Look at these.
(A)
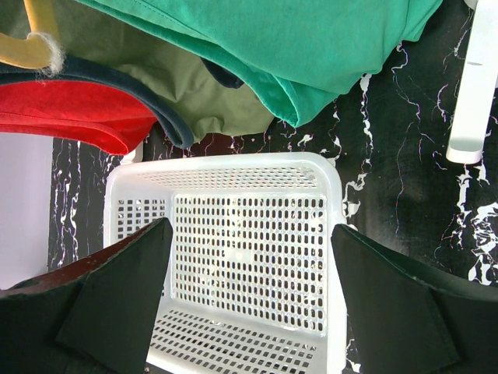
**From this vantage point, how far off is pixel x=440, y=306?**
The depth of pixel x=440, y=306 is 2.4 in.

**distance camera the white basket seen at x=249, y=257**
From where the picture was taken, the white basket seen at x=249, y=257 is about 17.4 in away.

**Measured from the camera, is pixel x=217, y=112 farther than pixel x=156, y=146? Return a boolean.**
False

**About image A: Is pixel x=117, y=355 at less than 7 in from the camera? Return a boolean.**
True

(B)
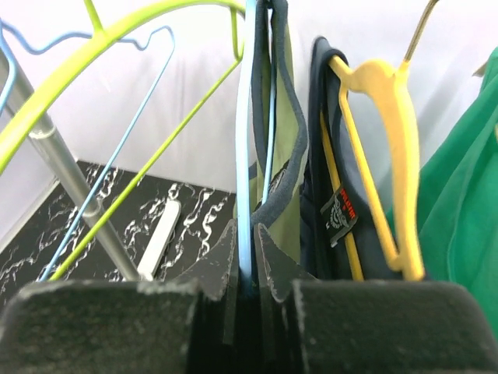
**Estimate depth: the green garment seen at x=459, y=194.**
Measured from the camera, the green garment seen at x=459, y=194 is 10.0 in away.

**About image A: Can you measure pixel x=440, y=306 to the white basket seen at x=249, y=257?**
The real-world distance between pixel x=440, y=306 and the white basket seen at x=249, y=257 is approximately 15.3 in.

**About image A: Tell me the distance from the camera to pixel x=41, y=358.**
Pixel x=41, y=358 has a depth from the camera of 2.5 in.

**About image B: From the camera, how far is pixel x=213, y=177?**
The camera's distance to pixel x=213, y=177 comes out to 26.6 in.

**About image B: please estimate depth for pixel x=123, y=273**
Looking through the camera, pixel x=123, y=273 is about 18.7 in away.

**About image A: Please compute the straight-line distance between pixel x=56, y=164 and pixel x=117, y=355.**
Taking depth into account, pixel x=56, y=164 and pixel x=117, y=355 are 30.2 in apart.

